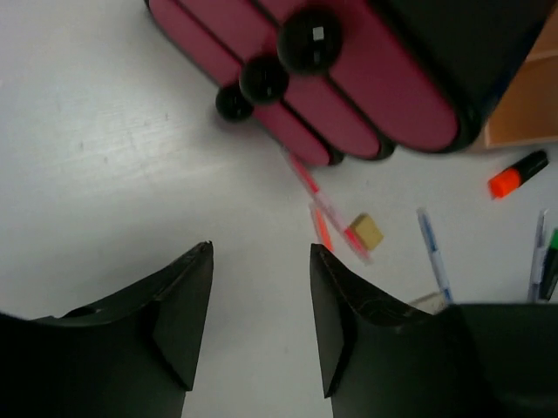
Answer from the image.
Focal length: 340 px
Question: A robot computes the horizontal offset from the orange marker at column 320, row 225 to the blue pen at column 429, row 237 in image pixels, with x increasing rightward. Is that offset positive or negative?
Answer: Positive.

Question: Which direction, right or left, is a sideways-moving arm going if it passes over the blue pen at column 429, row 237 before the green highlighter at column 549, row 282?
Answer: Right.

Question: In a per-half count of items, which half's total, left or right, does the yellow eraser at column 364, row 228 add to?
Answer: Right.

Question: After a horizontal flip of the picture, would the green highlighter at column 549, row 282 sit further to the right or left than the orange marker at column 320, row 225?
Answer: Left.

